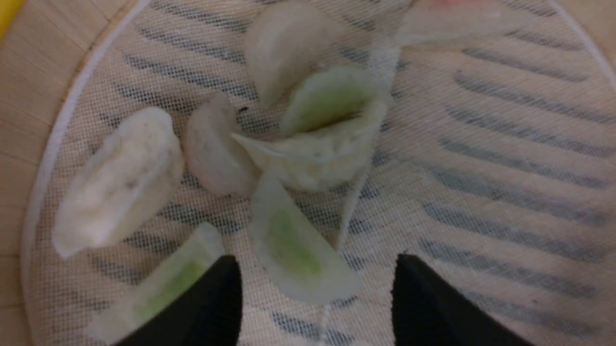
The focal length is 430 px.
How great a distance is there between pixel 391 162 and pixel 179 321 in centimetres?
10.9

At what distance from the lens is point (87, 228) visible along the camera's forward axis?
0.155 metres

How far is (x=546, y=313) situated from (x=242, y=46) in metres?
0.153

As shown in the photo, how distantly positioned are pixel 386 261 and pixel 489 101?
7.6 cm

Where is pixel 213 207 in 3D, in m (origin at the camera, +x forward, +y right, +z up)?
(0.162, -0.036, -0.011)

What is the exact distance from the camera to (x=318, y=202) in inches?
6.51

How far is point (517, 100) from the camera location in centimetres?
17.4

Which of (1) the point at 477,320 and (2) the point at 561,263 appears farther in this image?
(2) the point at 561,263

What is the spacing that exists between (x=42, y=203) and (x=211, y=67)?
0.081 m

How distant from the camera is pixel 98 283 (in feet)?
0.511

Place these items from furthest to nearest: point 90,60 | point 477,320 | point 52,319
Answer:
1. point 90,60
2. point 52,319
3. point 477,320

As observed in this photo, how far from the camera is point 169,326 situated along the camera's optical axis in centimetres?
8.0

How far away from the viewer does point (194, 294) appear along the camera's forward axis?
9.2 centimetres

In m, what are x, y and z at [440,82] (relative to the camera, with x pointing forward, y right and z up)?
(0.177, 0.053, 0.039)

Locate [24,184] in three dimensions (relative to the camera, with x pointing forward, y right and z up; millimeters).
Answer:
(156, -102, -2)

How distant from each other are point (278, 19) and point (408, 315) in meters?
0.129

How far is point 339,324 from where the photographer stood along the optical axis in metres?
0.157

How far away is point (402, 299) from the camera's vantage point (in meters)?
0.107

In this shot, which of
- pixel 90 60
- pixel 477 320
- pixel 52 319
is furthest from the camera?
pixel 90 60

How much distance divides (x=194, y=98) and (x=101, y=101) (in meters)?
0.036

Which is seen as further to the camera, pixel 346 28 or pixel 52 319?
pixel 346 28

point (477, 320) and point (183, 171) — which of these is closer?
point (477, 320)

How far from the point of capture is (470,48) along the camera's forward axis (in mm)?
179
